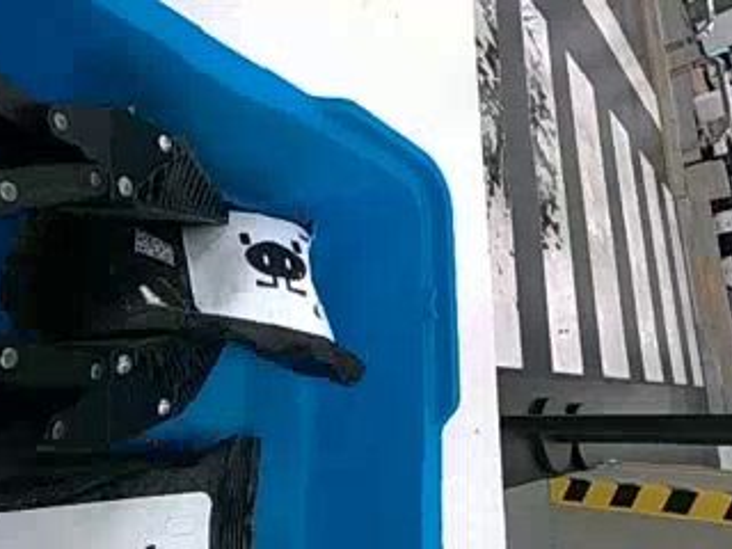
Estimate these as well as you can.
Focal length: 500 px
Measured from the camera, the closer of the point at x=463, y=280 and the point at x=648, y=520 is the point at x=463, y=280.
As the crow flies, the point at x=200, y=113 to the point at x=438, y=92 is 27.2 cm.
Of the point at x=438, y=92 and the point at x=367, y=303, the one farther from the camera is the point at x=438, y=92.
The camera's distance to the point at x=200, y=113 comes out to 18.4 cm.
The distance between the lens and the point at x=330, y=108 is 19.9 cm.
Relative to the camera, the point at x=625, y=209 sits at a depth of 384.0 cm.
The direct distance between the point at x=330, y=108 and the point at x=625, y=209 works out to 421.0 cm.
